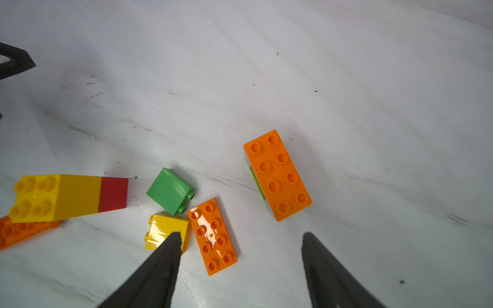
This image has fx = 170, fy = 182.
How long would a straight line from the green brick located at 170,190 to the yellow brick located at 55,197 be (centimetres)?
8.3
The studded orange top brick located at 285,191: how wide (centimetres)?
3.2
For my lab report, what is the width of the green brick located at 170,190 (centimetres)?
4.0
